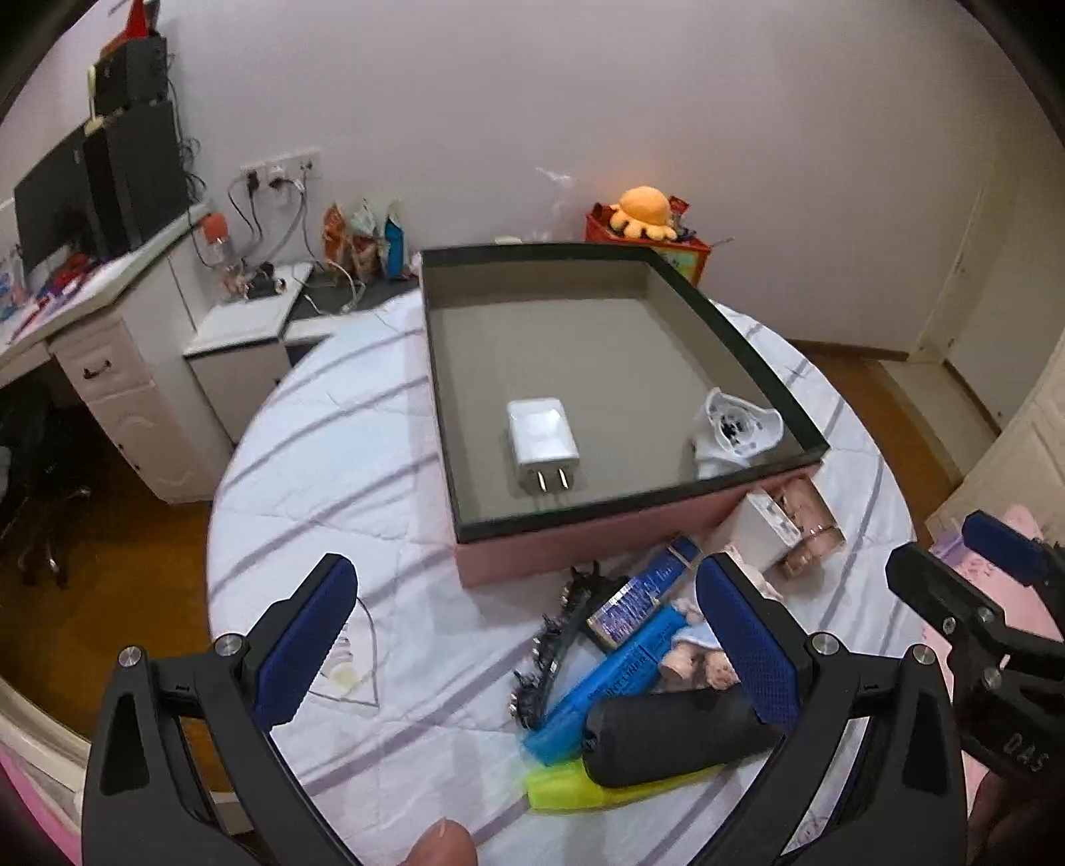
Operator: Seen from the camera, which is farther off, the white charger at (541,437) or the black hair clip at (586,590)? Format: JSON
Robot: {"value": "white charger"}
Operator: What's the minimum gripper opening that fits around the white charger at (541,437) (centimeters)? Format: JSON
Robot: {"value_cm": 3.6}
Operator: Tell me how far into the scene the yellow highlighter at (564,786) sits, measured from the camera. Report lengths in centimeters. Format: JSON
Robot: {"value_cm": 12.7}
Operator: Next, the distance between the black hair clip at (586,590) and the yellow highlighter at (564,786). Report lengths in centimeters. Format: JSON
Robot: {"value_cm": 10.1}
